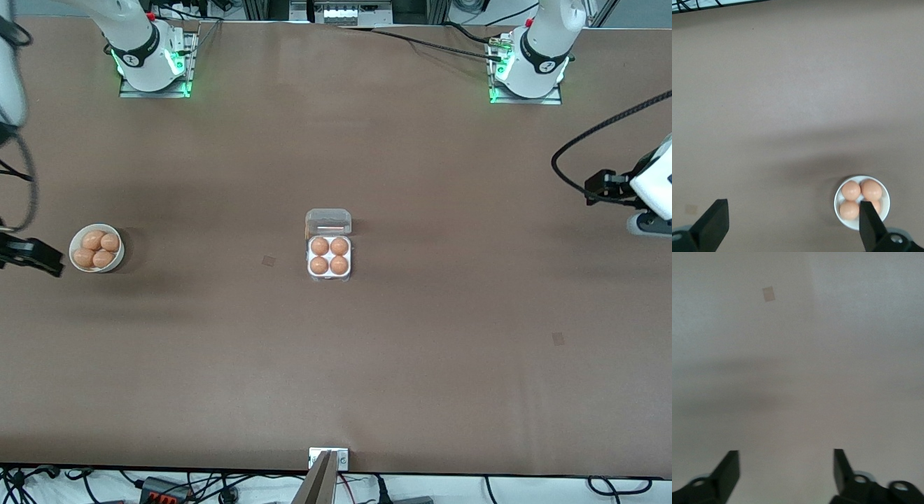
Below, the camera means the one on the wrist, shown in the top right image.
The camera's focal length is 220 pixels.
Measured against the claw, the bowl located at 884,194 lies right.
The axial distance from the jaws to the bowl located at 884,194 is 312 mm.
